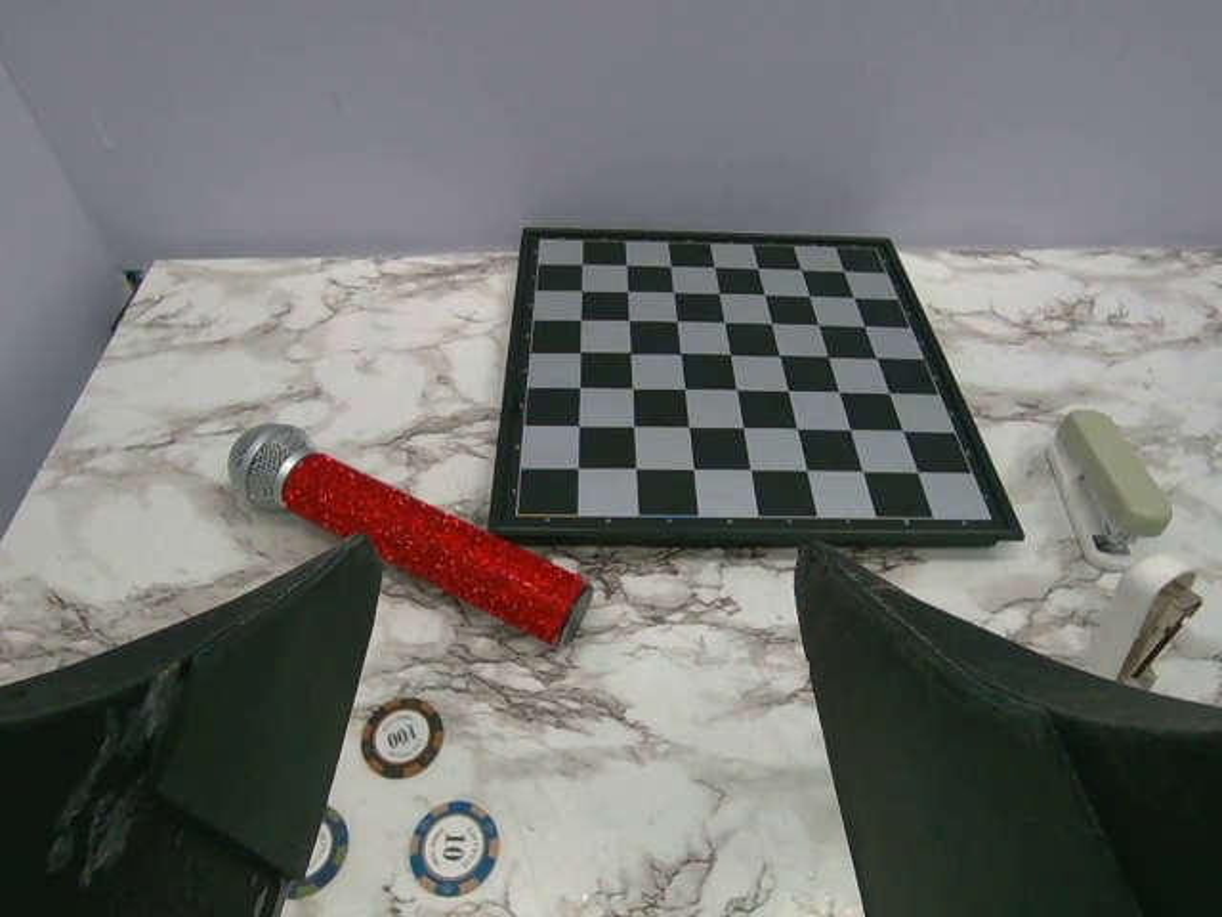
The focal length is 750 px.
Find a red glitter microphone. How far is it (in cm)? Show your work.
Location: (411, 533)
Endpoints: (391, 566), (423, 503)
Span in pixels = √((423 - 391)² + (566 - 503)²) = 71 px
Real span ≈ 3.9 cm
Depth = focal length × real span / span in pixels = 750 × 3.9 / 71 = 41.2 cm
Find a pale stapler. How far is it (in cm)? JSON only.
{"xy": [1108, 488], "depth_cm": 43.9}
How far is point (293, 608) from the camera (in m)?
0.110
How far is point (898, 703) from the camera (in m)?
0.097
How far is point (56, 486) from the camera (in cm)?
46.4
